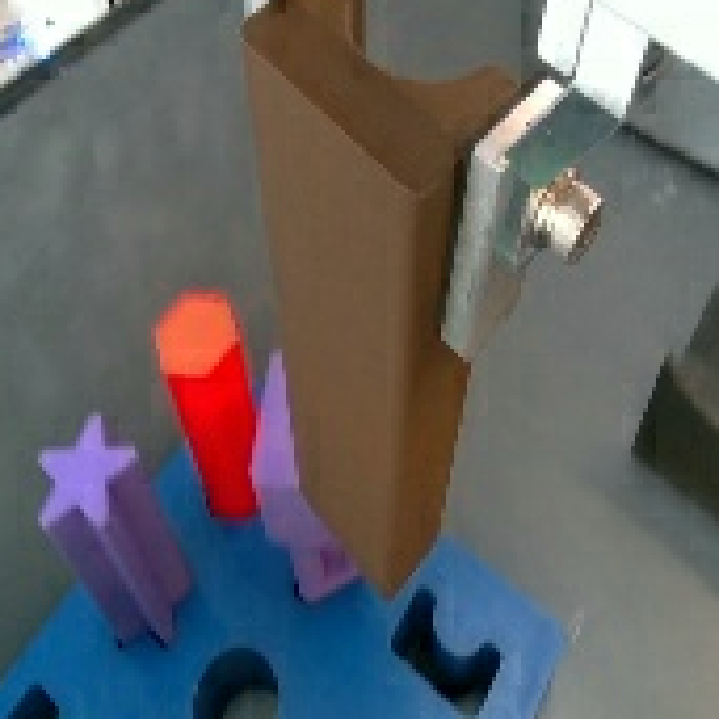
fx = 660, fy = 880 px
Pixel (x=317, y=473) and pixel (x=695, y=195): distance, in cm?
approximately 46.5 cm
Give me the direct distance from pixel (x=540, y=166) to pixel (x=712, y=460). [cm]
approximately 34.4 cm
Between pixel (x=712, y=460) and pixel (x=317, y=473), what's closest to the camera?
pixel (x=317, y=473)
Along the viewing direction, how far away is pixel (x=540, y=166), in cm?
approximately 10.9 cm
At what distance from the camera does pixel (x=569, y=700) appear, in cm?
approximately 36.9 cm
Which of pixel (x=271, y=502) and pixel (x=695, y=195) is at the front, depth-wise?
pixel (x=271, y=502)
